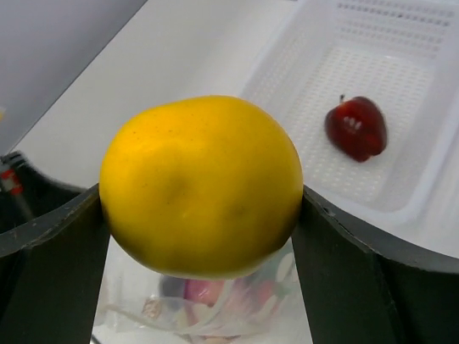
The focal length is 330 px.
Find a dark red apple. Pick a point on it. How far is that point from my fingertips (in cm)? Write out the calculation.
Where the fingertips would meet: at (202, 188), depth ~ 14.9 cm
Dark red apple: at (356, 130), depth ~ 42.9 cm
Forward = object depth - fingertip depth = 42.9 - 14.9 = 28.0 cm
Right of the fingertips ~ 19.3 cm
Down from the fingertips ~ -3.8 cm
Distance = sqrt(forward**2 + right**2 + down**2) = sqrt(28.0**2 + 19.3**2 + (-3.8)**2) = 34.2 cm
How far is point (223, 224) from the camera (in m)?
0.10
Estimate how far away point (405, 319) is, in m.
0.06
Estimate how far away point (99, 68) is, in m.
0.75
